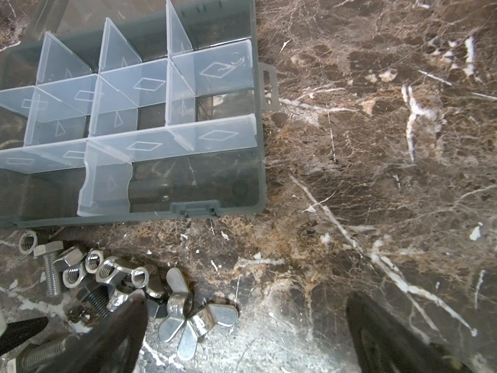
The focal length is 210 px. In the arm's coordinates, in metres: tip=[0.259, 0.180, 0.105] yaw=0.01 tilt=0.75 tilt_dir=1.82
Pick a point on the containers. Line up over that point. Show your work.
Containers: pixel (227, 180)
Going straight down, the gripper lands at: (269, 274)
Gap right in the picture: about -0.039 m
Gap up in the picture: about 0.082 m
Picture right, in the arm's axes = (cos(yaw), sin(yaw)) = (cos(0.01), sin(0.01)) = (1.000, 0.010)
Picture up, in the arm's axes = (-sin(yaw), cos(yaw)) = (-0.010, 1.000)
Move = gap right * picture right + gap up * picture up = -0.039 * (1.000, 0.010) + 0.082 * (-0.010, 1.000) = (-0.040, 0.082) m
Goal = tip + move = (0.259, 0.180) + (-0.040, 0.082) = (0.219, 0.262) m
Distance to move = sqrt((-0.040)^2 + 0.082^2) = 0.091 m
Lined up before the move (within 0.02 m)? 0.091 >= 0.02, so no
